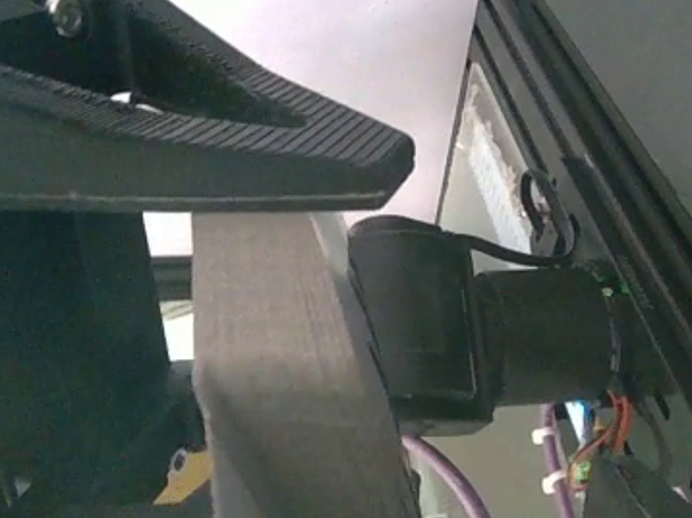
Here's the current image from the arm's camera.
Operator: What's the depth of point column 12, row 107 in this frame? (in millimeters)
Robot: ~97 mm.
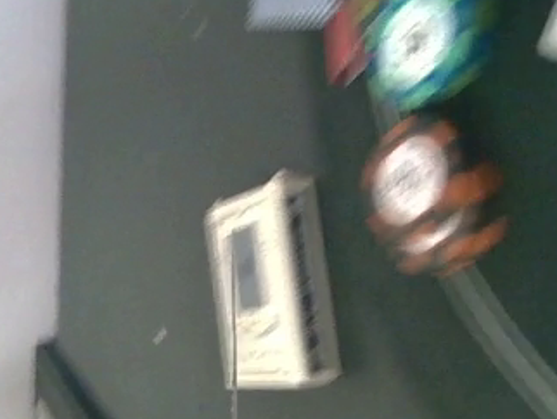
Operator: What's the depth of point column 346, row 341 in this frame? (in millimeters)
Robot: ~291 mm.
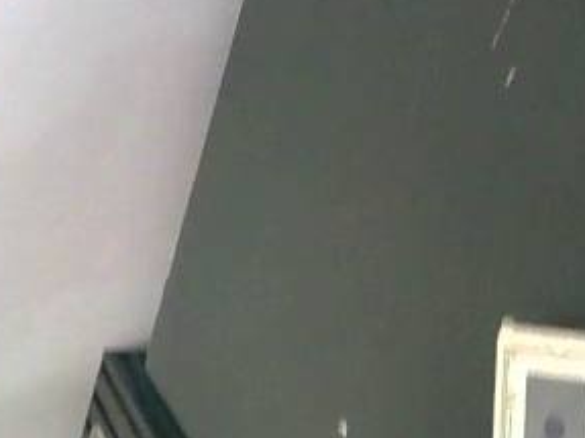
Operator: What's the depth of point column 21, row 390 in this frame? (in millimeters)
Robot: ~698 mm.
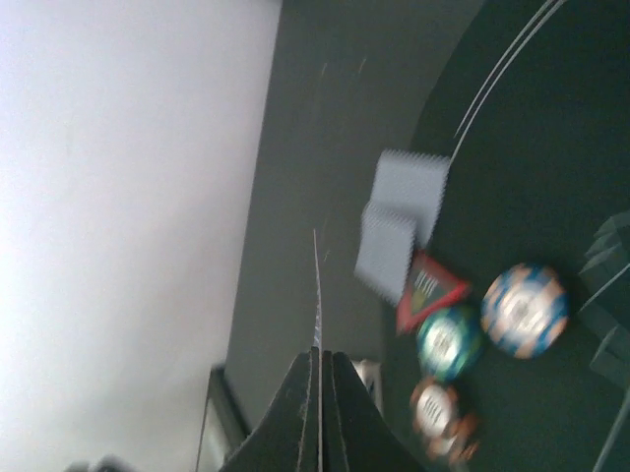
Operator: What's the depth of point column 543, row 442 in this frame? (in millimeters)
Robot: ~207 mm.
